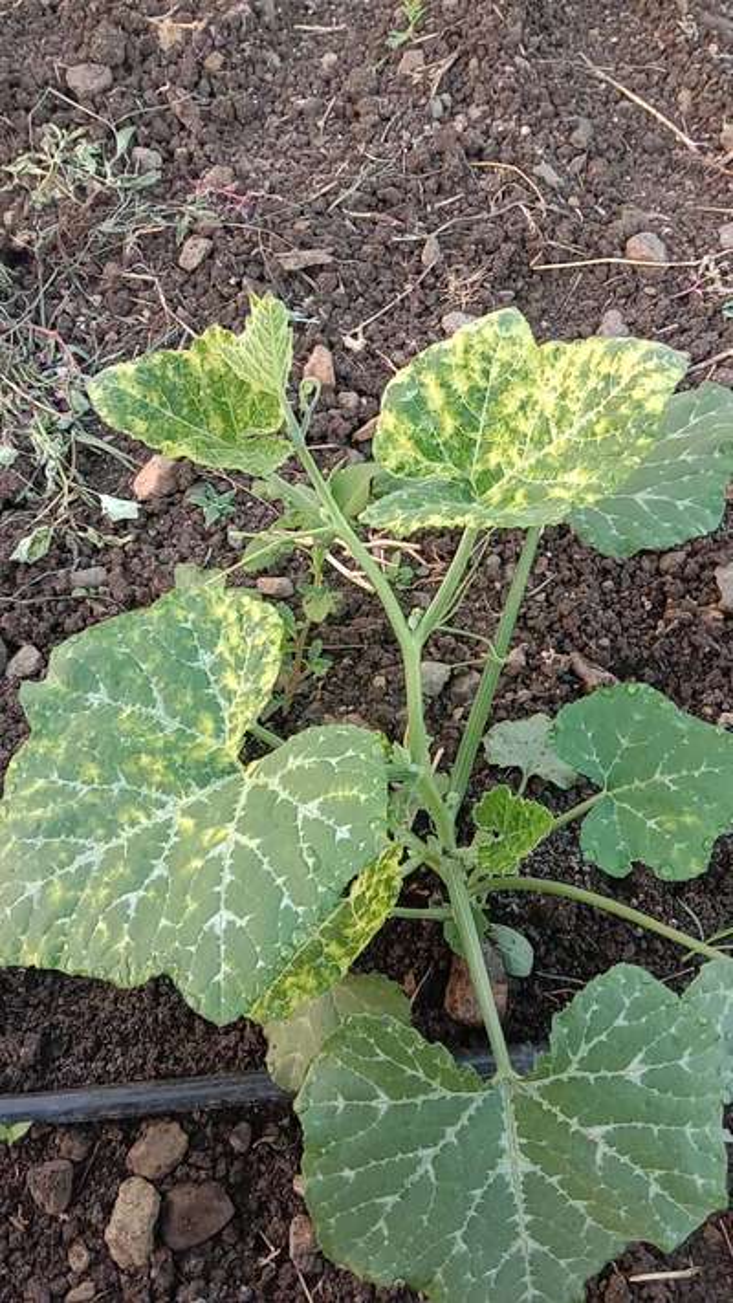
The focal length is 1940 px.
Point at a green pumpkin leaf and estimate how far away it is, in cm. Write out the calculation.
Position in the image: (517, 426)
Edges: (382, 462), (682, 374)
Apparent size = sqrt((682 - 382)^2 + (462 - 374)^2) = 313 px
Real size ≈ 14.0 cm
Distance = focal length * real size / apparent size = 1940 * 14.0 / 313 = 86.8 cm
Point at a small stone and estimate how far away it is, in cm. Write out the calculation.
Position in the image: (132, 1223)
Edges: (125, 1270), (140, 1177)
Apparent size = sqrt((140 - 125)^2 + (1270 - 1177)^2) = 94 px
Real size ≈ 4.6 cm
Distance = focal length * real size / apparent size = 1940 * 4.6 / 94 = 94.9 cm
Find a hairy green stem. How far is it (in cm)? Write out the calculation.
Position in the image: (492, 673)
Edges: (455, 812), (536, 526)
Apparent size = sqrt((536 - 455)^2 + (812 - 526)^2) = 297 px
Real size ≈ 14.7 cm
Distance = focal length * real size / apparent size = 1940 * 14.7 / 297 = 96.0 cm
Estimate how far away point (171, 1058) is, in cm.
99.0
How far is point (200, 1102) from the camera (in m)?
0.961
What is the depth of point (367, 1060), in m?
0.842
